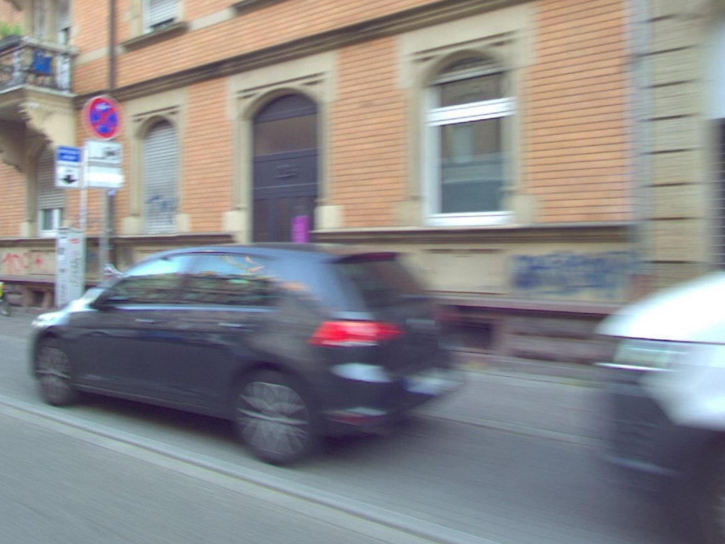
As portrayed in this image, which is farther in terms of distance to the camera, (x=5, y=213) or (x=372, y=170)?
(x=5, y=213)

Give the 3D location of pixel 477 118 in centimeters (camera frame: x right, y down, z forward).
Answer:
(138, -180, 812)

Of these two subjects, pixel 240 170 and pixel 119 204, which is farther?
pixel 119 204

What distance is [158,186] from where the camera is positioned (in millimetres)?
11166

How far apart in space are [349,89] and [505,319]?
3490 mm

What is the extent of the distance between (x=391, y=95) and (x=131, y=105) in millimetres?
5332

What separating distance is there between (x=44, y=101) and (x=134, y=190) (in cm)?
250

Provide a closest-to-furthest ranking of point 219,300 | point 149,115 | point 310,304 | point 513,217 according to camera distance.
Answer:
point 310,304 → point 219,300 → point 513,217 → point 149,115

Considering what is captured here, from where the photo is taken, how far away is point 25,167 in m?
13.1

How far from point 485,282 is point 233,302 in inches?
152

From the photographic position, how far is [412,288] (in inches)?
185

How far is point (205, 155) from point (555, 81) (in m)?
5.41

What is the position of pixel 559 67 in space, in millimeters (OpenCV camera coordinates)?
(2048, -2095, 7154)

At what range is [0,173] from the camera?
13630 mm

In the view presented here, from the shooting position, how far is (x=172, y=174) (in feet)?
36.0

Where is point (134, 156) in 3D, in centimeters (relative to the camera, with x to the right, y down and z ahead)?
(-402, -197, 1121)

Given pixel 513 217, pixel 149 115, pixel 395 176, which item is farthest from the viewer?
pixel 149 115

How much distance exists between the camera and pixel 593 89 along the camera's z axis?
7.00 metres

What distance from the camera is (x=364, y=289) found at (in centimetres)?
434

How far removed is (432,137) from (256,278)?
4.28 m

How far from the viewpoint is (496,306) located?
7.50 meters

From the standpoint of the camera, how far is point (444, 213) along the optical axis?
8.20 m

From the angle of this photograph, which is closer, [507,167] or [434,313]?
[434,313]
